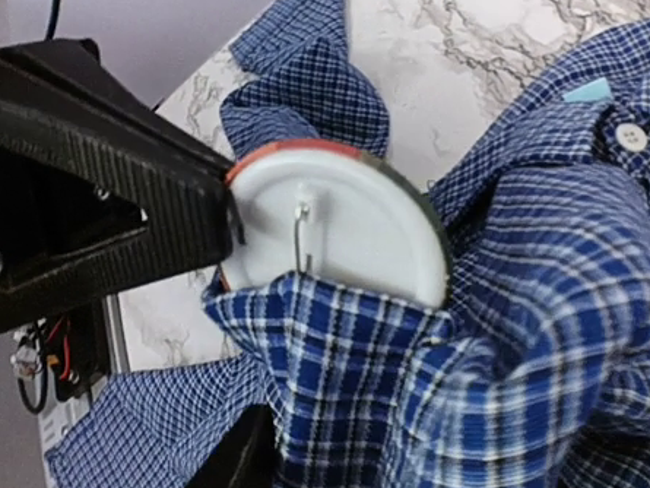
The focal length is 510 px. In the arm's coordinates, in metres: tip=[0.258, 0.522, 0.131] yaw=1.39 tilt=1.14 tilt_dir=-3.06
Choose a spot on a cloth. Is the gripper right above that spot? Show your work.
Cloth: at (586, 360)
Spot straight below the gripper: (364, 426)
Gap right in the image: about 0.046 m
Gap up in the image: about 0.004 m
Image right, in the arm's axes = (cos(yaw), sin(yaw)) = (cos(1.39), sin(1.39)) = (0.180, 0.984)
Image up, in the arm's axes = (-sin(yaw), cos(yaw)) = (-0.984, 0.180)
Move = gap right * image right + gap up * image up = 0.046 * (0.180, 0.984) + 0.004 * (-0.984, 0.180) = (0.004, 0.046) m
Target = tip + move = (0.258, 0.522) + (0.004, 0.046) = (0.262, 0.568) m
Distance to move = sqrt(0.004^2 + 0.046^2) = 0.046 m
Lined up (within 0.02 m)? 0.046 >= 0.02, so no
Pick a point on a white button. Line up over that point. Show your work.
White button: at (631, 138)
Spot straight below the gripper: (364, 426)
Gap right in the image: about 0.074 m
Gap up in the image: about 0.089 m
Image right, in the arm's axes = (cos(yaw), sin(yaw)) = (cos(1.39), sin(1.39)) = (0.180, 0.984)
Image up, in the arm's axes = (-sin(yaw), cos(yaw)) = (-0.984, 0.180)
Move = gap right * image right + gap up * image up = 0.074 * (0.180, 0.984) + 0.089 * (-0.984, 0.180) = (-0.074, 0.089) m
Target = tip + move = (0.258, 0.522) + (-0.074, 0.089) = (0.184, 0.611) m
Distance to move = sqrt((-0.074)^2 + 0.089^2) = 0.116 m
Already lined up (within 0.02 m)? 0.116 >= 0.02, so no
